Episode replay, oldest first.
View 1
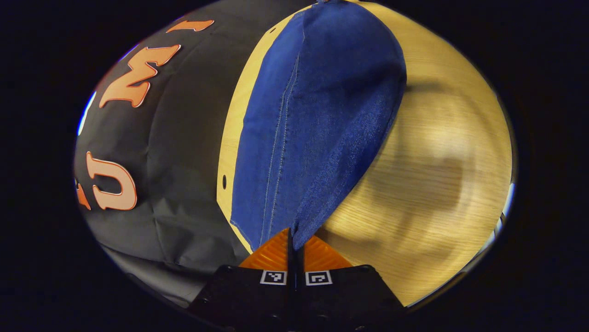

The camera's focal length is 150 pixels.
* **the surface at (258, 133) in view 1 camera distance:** 30.1 cm.
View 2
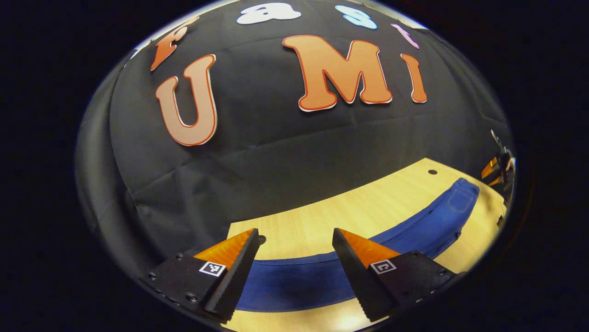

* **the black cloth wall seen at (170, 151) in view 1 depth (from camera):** 47.6 cm.
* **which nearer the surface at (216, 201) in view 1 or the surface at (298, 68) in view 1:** The surface at (298, 68) in view 1.
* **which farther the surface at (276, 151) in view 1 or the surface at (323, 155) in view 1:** The surface at (276, 151) in view 1.
